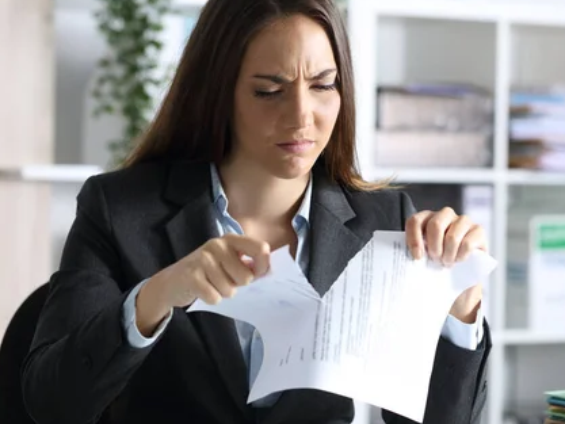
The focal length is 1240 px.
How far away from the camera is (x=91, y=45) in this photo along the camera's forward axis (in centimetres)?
316

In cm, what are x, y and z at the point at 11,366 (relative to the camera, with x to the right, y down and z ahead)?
(-36, 20, 165)

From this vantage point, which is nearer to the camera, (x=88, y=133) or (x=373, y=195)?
(x=373, y=195)

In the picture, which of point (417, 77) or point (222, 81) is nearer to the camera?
point (222, 81)

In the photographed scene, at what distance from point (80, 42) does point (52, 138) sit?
0.33 meters

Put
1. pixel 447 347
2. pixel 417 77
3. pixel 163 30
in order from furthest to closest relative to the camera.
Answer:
1. pixel 417 77
2. pixel 163 30
3. pixel 447 347

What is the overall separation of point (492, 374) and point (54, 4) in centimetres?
150

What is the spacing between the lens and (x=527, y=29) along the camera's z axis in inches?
143

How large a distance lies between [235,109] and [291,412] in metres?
0.42

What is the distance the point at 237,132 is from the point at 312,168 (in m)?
0.15

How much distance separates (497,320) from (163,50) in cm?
115

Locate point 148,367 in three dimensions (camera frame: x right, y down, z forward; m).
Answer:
(-0.18, 0.21, 1.67)

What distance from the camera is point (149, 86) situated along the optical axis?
116 inches

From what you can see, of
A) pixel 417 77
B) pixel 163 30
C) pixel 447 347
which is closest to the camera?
pixel 447 347

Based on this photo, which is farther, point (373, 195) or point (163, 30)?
point (163, 30)

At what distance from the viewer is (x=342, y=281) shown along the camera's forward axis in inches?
55.8

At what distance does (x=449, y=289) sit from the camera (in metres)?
1.48

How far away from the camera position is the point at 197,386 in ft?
5.35

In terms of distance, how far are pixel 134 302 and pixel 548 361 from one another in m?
2.43

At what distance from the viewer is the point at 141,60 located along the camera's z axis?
2.92 meters

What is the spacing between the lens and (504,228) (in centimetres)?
332

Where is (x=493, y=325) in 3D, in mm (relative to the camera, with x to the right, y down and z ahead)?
(565, 305, 3305)

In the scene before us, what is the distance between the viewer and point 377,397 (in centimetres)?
140
